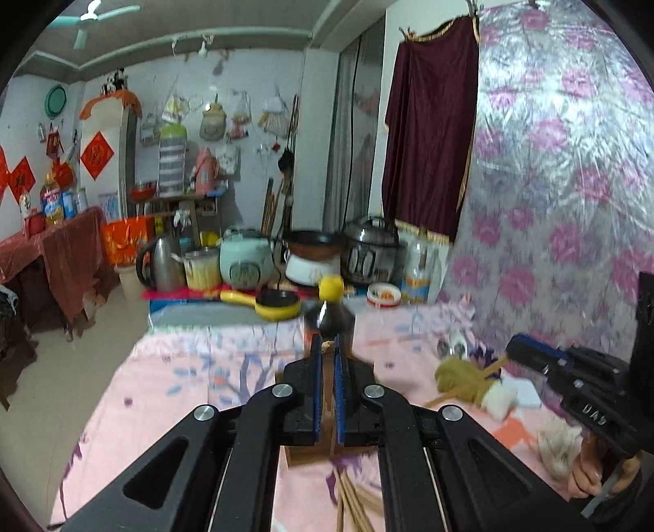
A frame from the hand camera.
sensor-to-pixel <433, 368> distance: 54.9 cm
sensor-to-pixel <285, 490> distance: 26.2 cm
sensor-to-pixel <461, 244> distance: 74.7 cm
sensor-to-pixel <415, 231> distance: 101.3 cm
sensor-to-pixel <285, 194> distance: 225.4 cm
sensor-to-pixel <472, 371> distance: 46.0 cm
